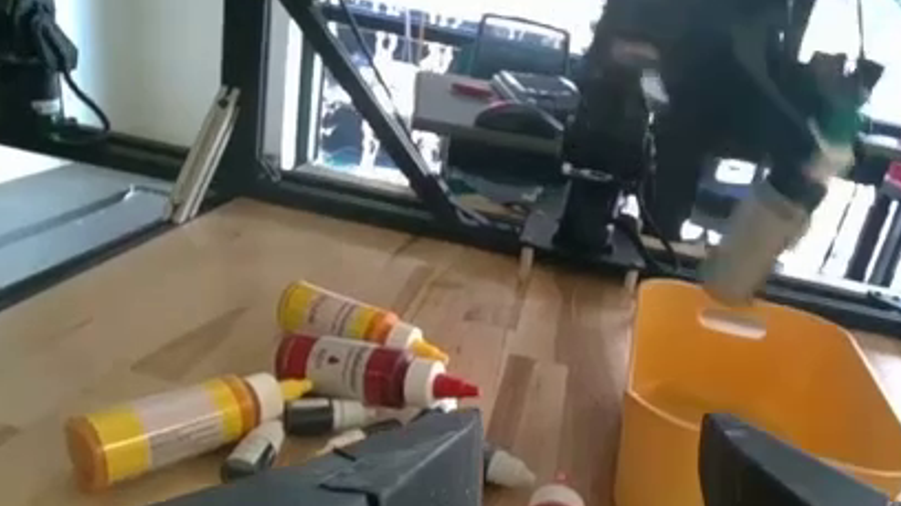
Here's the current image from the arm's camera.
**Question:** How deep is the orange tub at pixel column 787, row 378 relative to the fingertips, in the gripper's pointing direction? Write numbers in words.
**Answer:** Thirty-five centimetres.

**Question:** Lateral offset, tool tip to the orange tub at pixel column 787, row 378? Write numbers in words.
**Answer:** Right sixteen centimetres.

